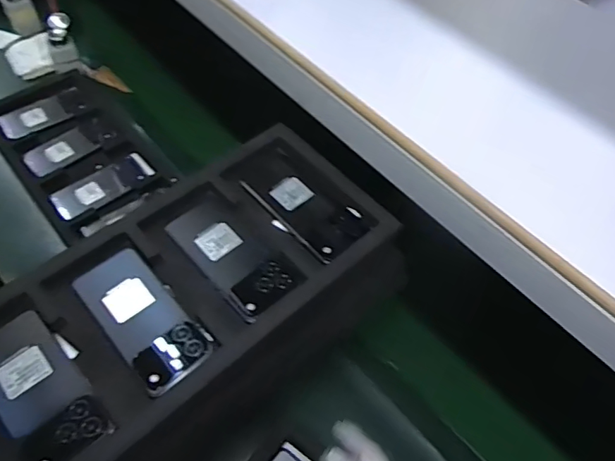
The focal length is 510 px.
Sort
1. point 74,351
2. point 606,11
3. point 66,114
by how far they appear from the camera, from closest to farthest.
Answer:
point 74,351
point 606,11
point 66,114

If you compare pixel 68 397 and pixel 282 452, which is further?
pixel 282 452

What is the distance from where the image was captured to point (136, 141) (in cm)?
99.5

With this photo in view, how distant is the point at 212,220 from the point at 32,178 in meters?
0.475

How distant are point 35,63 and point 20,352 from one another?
2.684 feet

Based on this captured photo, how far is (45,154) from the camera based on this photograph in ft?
3.077

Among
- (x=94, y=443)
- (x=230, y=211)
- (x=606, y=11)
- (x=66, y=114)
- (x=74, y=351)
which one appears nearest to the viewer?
(x=94, y=443)

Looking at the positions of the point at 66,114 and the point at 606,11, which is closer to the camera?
the point at 606,11

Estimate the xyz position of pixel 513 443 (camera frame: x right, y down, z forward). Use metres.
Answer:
(0.333, 0.343, 0.830)

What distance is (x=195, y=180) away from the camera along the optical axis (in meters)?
0.615

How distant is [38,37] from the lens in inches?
44.61

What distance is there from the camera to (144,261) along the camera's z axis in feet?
1.862

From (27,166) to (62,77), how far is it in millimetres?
273

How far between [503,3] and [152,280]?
2.250 ft

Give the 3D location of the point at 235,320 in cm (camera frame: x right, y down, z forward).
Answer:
(-7.5, 9.4, 53.5)

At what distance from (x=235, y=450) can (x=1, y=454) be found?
0.267 metres

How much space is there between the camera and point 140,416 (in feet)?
1.549

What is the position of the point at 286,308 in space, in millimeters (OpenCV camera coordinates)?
(-22, 82, 537)

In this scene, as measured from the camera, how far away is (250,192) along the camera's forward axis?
626 millimetres

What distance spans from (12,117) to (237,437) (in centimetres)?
77.3

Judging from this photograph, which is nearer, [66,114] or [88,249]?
[88,249]

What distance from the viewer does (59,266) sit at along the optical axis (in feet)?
1.771

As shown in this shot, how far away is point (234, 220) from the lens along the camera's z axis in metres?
0.613
